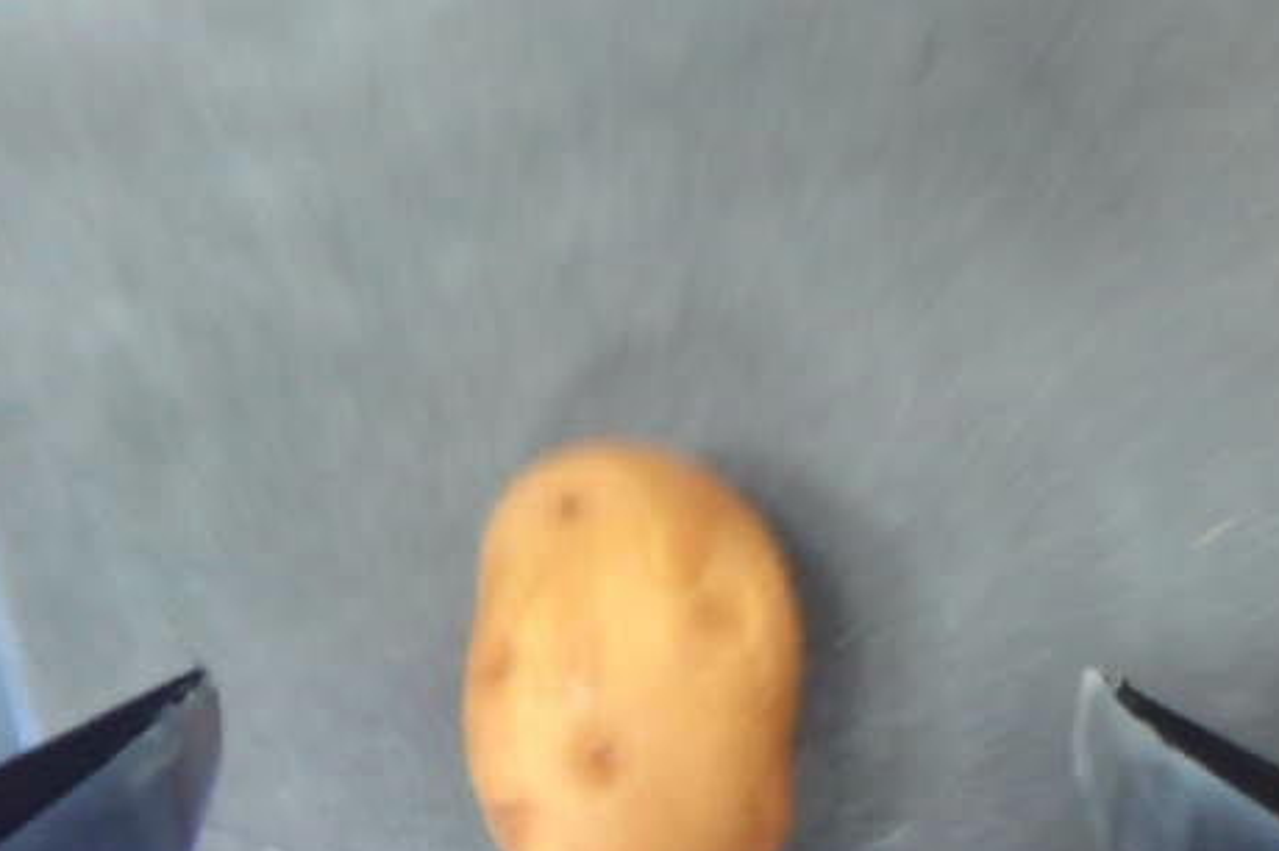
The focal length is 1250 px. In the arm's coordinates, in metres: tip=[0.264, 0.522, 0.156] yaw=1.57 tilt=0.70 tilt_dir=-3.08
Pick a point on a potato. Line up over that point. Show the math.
Potato: at (632, 685)
Going straight down, the gripper lands at: (690, 770)
Error right in the image ≈ -0.009 m
Error up in the image ≈ 0.014 m
Image right, in the arm's axes = (cos(yaw), sin(yaw)) = (cos(1.57), sin(1.57)) = (0.001, 1.000)
Image up, in the arm's axes = (-sin(yaw), cos(yaw)) = (-1.000, 0.001)
Move = error right × image right + error up × image up = -0.009 × (0.001, 1.000) + 0.014 × (-1.000, 0.001) = (-0.014, -0.009) m
Target = tip + move = (0.264, 0.522) + (-0.014, -0.009) = (0.250, 0.513) m
Length of the move = √((-0.014)² + (-0.009)²) = 0.017 m
Lined up to begin with (within 0.02 m)? 0.017 < 0.02, so yes
